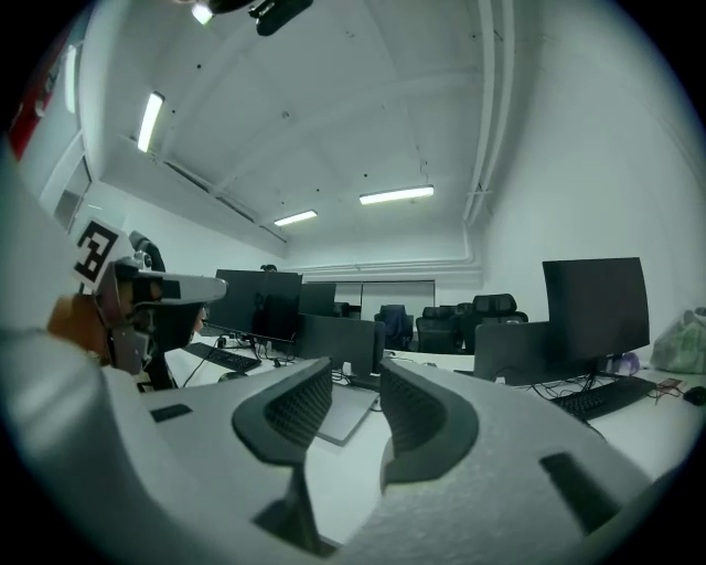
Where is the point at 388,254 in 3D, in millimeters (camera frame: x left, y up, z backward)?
(-813, 570, -3842)

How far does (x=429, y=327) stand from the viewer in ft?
6.892

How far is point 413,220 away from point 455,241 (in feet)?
3.516

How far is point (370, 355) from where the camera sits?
66.8 cm

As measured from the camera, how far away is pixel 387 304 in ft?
12.666

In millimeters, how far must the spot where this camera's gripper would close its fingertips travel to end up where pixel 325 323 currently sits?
709

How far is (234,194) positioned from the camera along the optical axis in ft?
10.671

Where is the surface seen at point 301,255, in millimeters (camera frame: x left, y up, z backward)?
(1663, 730, -5090)

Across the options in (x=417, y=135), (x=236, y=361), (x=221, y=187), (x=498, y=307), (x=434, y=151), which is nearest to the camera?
(x=236, y=361)

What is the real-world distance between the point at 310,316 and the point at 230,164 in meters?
3.517

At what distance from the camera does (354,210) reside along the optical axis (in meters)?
3.762

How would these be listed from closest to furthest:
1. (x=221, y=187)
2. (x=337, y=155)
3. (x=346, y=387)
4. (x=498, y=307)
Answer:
(x=346, y=387) < (x=498, y=307) < (x=337, y=155) < (x=221, y=187)

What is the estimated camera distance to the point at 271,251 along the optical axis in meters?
4.907

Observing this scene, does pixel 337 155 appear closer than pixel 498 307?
No

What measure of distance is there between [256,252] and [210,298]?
508.1cm

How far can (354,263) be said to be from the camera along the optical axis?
3.537m

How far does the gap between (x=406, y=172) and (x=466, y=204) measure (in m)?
1.144

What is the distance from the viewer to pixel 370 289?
413.6 centimetres

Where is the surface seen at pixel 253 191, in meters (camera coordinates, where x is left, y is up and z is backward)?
(2.299, 1.981, -3.188)

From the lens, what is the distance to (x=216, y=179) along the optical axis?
264.5 centimetres

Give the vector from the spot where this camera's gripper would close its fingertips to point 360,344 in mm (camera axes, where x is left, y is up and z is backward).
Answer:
(-32, -236, -587)

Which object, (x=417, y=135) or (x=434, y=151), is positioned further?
(x=434, y=151)

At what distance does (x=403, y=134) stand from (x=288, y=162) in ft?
6.380

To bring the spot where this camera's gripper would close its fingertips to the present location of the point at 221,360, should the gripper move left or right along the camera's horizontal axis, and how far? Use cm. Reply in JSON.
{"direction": "left", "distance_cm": 58.1}

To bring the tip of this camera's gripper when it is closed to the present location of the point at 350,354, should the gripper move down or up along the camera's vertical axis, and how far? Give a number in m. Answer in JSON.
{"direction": "down", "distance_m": 0.288}

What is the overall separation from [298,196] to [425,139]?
9.054 feet

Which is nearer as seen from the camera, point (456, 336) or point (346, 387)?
point (346, 387)
